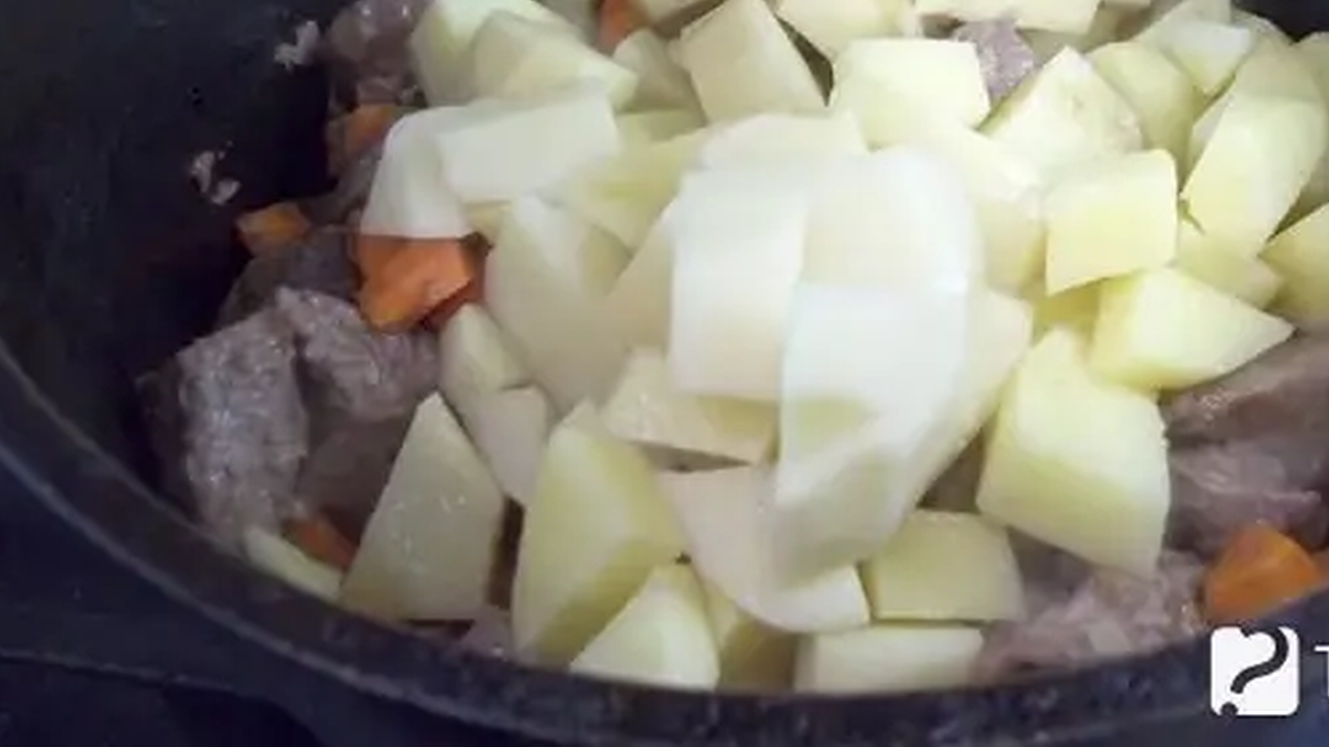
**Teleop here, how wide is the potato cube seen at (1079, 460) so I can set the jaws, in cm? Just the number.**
3

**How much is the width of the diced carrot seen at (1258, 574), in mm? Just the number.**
17

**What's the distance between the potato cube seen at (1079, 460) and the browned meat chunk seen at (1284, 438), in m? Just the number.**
0.05

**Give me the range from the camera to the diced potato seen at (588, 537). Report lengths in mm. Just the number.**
416

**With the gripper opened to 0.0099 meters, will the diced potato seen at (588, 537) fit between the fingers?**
No.

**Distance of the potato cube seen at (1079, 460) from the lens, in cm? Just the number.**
42

